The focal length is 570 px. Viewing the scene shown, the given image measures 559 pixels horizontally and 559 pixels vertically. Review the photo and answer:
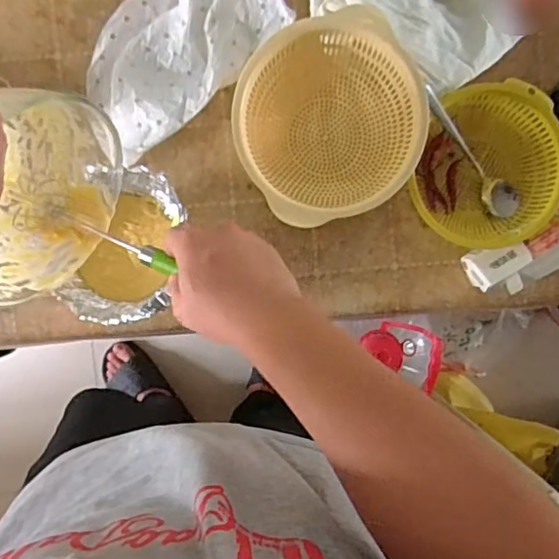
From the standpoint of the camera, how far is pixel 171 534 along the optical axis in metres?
0.294

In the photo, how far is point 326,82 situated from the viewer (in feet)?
2.360

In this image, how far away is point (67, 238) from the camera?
0.607m

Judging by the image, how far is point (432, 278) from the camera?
28.84 inches

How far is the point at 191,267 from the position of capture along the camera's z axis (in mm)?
410

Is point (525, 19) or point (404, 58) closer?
point (404, 58)

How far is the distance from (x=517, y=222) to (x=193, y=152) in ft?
1.368

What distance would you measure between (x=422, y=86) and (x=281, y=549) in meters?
0.517

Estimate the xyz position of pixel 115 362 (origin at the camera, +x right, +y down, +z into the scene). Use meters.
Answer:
(-0.351, 0.180, 1.220)

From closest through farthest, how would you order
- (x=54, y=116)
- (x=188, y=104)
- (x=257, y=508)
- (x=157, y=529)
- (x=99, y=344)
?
(x=157, y=529)
(x=257, y=508)
(x=54, y=116)
(x=188, y=104)
(x=99, y=344)

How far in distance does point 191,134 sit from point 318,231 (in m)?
0.201

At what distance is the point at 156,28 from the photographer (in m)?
0.731

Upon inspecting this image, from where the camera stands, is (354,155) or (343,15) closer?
(343,15)

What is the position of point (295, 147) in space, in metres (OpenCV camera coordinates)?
(0.021, -0.164, 0.732)

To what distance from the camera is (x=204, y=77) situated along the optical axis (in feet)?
2.364

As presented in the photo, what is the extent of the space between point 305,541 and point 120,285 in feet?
1.596

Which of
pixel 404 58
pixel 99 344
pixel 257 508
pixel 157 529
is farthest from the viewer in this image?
pixel 99 344

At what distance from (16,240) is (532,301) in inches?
24.84

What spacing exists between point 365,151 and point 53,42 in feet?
1.341

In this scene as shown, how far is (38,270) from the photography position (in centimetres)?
59.2

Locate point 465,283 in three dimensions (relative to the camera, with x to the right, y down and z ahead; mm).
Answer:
(239, 7, 730)

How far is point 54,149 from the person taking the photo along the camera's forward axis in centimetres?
58.9
